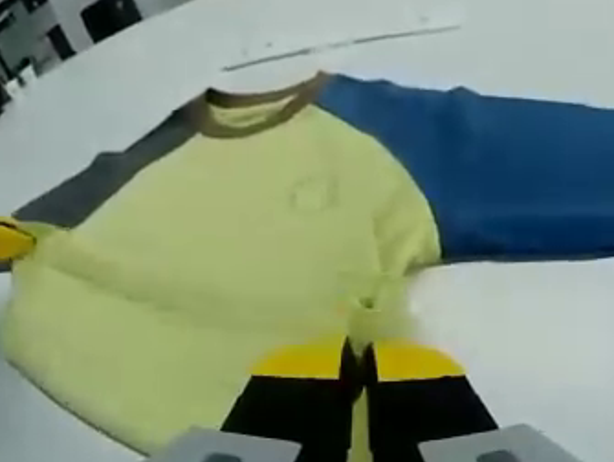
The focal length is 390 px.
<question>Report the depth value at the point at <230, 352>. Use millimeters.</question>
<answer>186 mm</answer>
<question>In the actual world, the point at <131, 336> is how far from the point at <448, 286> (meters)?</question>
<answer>0.180 m</answer>
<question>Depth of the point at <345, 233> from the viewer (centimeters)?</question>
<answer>21.0 cm</answer>
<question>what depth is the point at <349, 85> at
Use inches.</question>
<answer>12.2 in</answer>
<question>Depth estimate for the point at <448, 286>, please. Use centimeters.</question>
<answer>17.4 cm</answer>
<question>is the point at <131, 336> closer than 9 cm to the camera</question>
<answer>no</answer>
